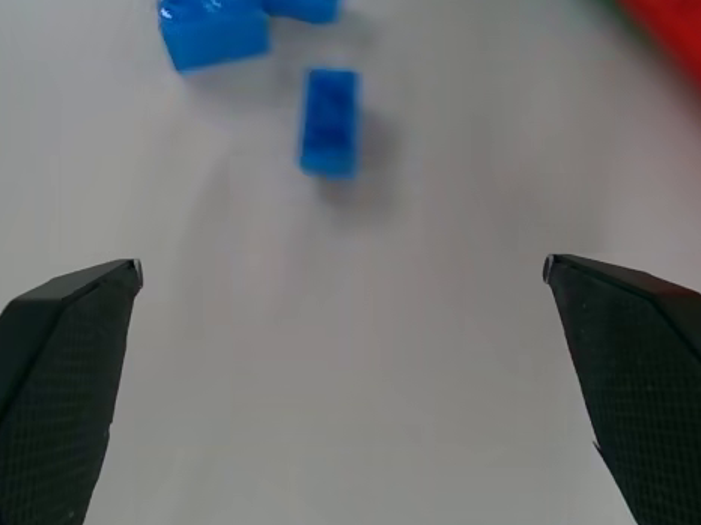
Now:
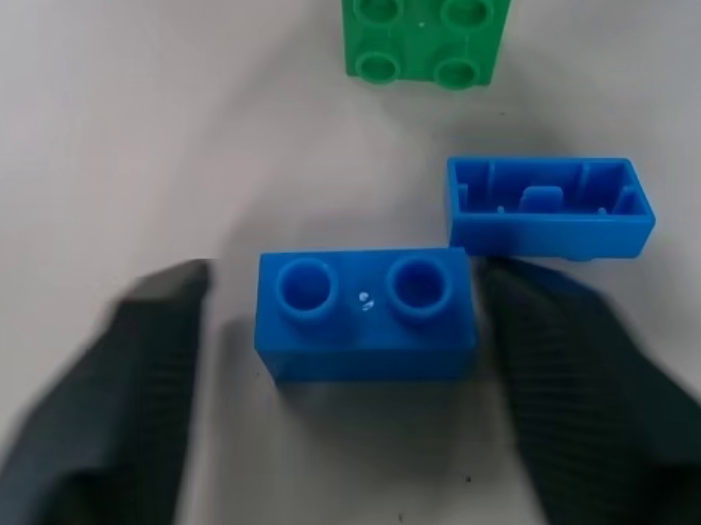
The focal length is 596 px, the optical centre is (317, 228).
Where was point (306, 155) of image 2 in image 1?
out of view
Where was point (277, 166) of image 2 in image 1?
hidden
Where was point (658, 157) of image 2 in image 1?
out of view
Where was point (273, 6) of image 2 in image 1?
out of view
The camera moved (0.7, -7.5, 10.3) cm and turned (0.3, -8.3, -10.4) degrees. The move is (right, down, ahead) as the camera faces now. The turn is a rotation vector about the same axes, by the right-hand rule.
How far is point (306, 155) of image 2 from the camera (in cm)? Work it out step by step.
Same point in image 1: out of view, so can't triangulate
Depth by eye ≈ 12.4 cm
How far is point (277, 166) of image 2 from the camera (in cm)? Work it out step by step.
Same point in image 1: hidden, so can't triangulate
Depth by eye ≈ 12.4 cm
